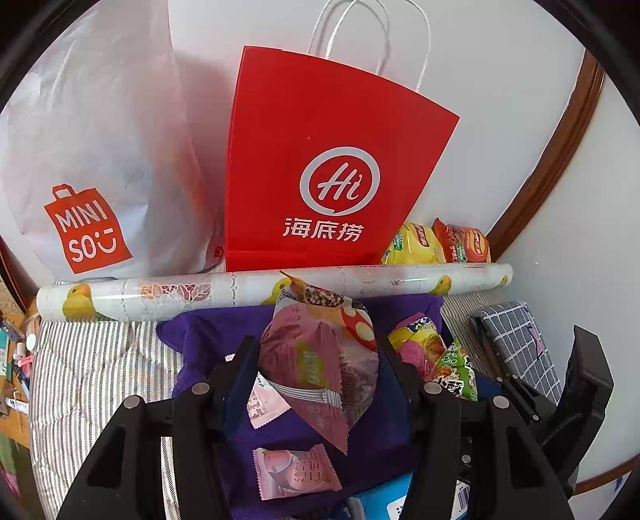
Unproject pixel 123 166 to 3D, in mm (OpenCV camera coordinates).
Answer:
(-145, -84, 129)

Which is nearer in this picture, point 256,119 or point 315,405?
point 315,405

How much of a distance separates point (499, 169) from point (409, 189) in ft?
1.18

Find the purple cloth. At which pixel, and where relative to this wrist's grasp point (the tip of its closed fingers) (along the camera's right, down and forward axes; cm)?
(208, 332), offset (-10.9, 2.0, 9.9)

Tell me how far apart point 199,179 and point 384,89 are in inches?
8.31

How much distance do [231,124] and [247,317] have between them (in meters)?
0.19

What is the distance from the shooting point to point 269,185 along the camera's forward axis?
21.9cm

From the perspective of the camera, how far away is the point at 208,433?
0.198ft

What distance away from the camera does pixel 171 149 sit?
0.547 feet

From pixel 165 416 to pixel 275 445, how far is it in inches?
6.67

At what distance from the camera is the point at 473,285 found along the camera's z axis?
0.39 m

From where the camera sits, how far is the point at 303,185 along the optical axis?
229mm

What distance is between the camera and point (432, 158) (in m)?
0.23

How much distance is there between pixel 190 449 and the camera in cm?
4.8

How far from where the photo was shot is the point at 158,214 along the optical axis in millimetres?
184

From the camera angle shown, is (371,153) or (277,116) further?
(371,153)

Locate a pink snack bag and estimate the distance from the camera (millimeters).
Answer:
(320, 351), 99 millimeters

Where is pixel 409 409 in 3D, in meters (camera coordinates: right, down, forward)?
(0.031, 0.043, 0.069)

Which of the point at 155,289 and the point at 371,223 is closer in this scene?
the point at 155,289
